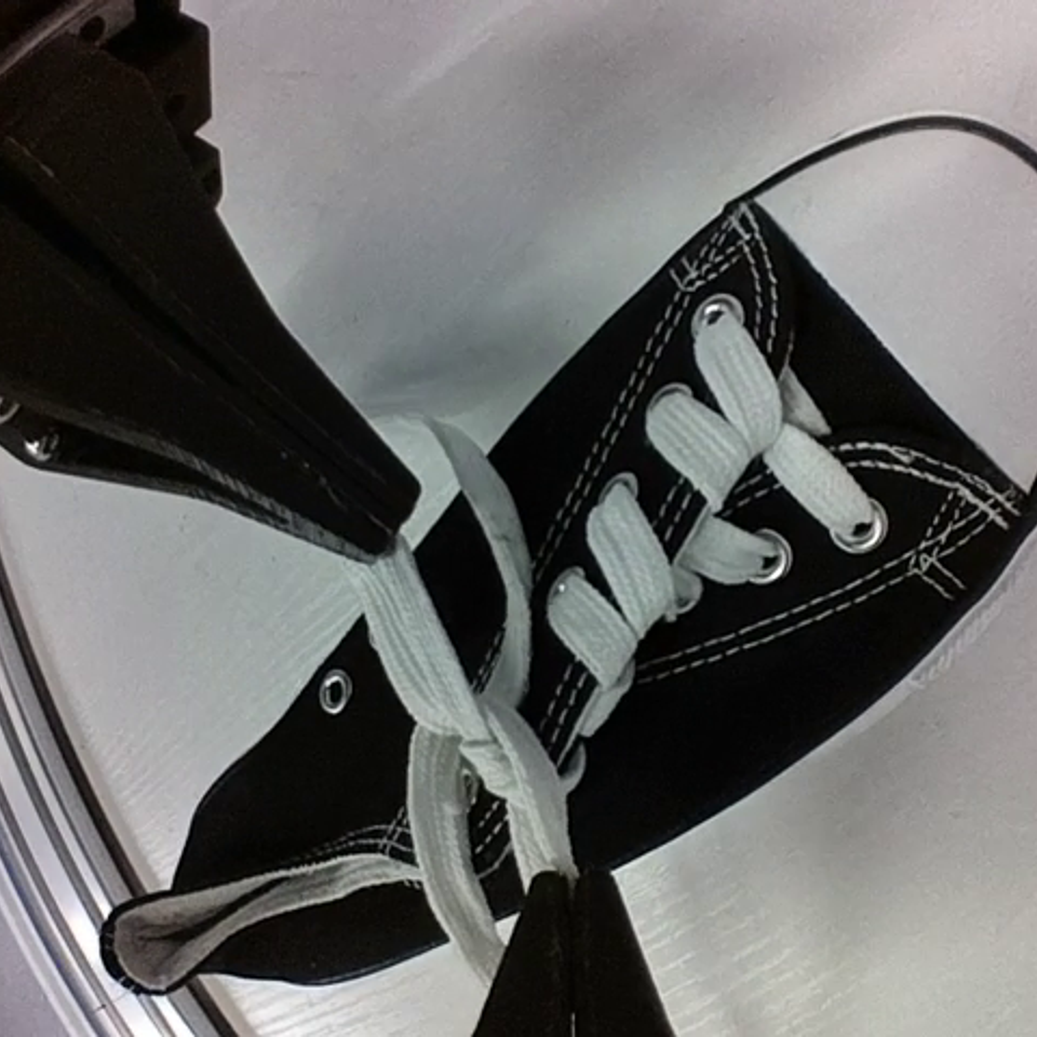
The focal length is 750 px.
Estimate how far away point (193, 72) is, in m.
0.107
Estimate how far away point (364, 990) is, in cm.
17.6
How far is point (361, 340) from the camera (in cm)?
18.4
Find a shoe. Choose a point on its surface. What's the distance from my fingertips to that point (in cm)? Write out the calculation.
Where the fingertips would meet: pixel (593, 892), depth ≈ 9.4 cm
Shoe: pixel (791, 476), depth ≈ 11.1 cm
Forward = object depth - fingertip depth = 11.1 - 9.4 = 1.7 cm
Right of the fingertips ≈ 3.1 cm
Down from the fingertips ≈ -5.8 cm
Straight-line distance = sqrt(forward^2 + right^2 + down^2) = sqrt(1.7^2 + 3.1^2 + (-5.8)^2) = 6.8 cm
